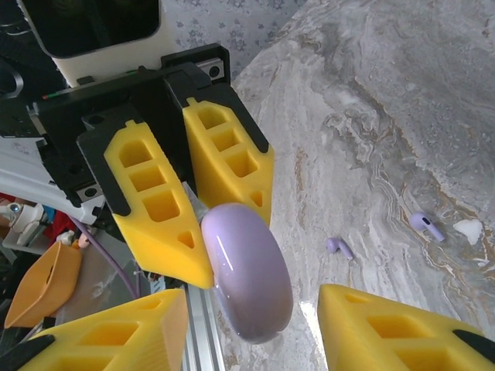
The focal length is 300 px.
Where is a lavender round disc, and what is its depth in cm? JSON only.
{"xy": [253, 289], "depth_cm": 8.4}
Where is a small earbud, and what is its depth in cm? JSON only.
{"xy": [420, 222], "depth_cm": 26.4}
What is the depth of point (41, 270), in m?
0.830
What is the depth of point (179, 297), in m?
0.085
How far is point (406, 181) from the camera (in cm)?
30.1
